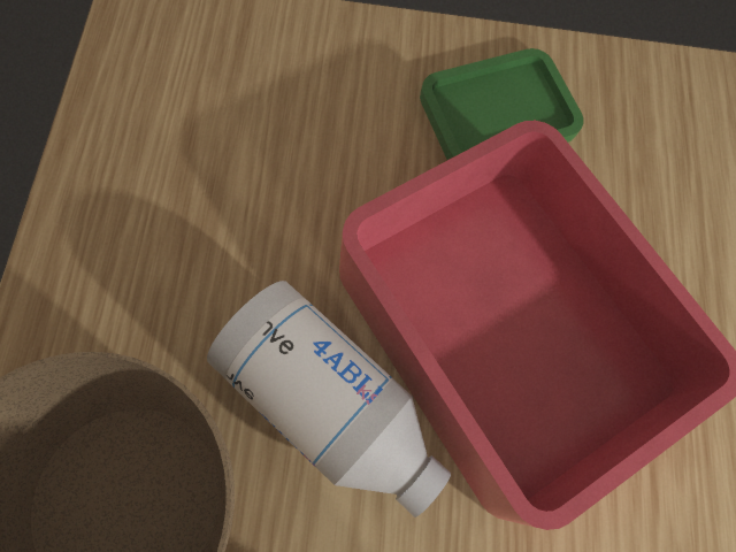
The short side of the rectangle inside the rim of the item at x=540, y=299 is 137 millimetres.
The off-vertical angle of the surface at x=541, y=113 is 90°.
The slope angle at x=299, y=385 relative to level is 16°.
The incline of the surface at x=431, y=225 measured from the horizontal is 0°.
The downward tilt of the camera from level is 70°.
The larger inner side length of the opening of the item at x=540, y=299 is 179 millimetres.
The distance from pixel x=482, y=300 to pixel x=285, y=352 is 141 millimetres.
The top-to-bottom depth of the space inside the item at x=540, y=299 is 53 millimetres.
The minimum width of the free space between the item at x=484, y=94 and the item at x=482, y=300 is 6 millimetres.
